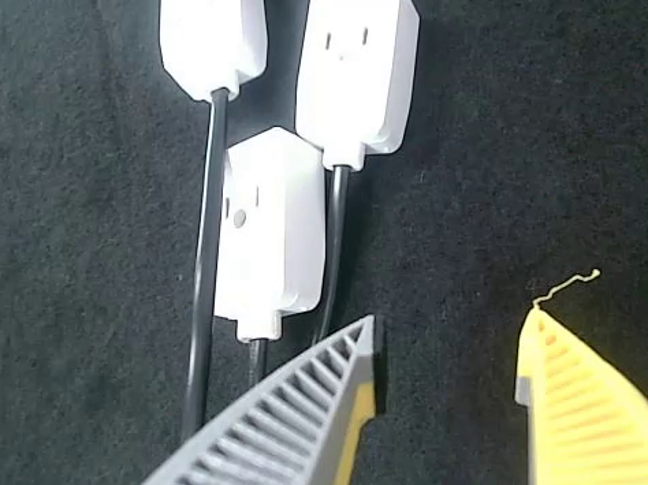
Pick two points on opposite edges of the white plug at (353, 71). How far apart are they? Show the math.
Physical size ≈ 3.2 cm
Endpoints: (300, 66), (412, 78)
Size in the image = sqrt((412 - 300)^2 + (78 - 66)^2) = 113 px
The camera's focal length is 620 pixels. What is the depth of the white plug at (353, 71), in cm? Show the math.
Depth = focal length * physical size / size in the image = 620 * 3.2 / 113 = 17.6 cm
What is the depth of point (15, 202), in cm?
22.2
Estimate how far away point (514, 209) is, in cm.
16.5
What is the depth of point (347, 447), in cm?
10.0
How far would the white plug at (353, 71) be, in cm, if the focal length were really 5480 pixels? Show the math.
Depth = focal length * physical size / size in the image = 5480 * 3.2 / 113 = 155.2 cm
